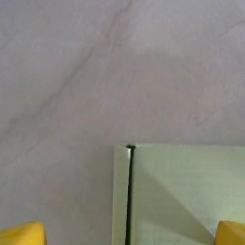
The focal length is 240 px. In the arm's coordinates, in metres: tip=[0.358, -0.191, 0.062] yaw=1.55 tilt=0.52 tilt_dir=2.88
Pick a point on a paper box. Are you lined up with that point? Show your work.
Paper box: at (210, 204)
Spot straight below the gripper: (128, 229)
Offset right in the image ≈ 0.036 m
Offset up in the image ≈ 0.009 m
Image right, in the arm's axes = (cos(yaw), sin(yaw)) = (cos(1.55), sin(1.55)) = (0.021, 1.000)
Image up, in the arm's axes = (-sin(yaw), cos(yaw)) = (-1.000, 0.021)
Move = offset right × image right + offset up × image up = 0.036 × (0.021, 1.000) + 0.009 × (-1.000, 0.021) = (-0.008, 0.036) m
Goal = tip + move = (0.358, -0.191) + (-0.008, 0.036) = (0.350, -0.155) m
Distance to move = √((-0.008)² + 0.036²) = 0.037 m
Lined up (within 0.02 m)? 0.037 ≥ 0.02, so no
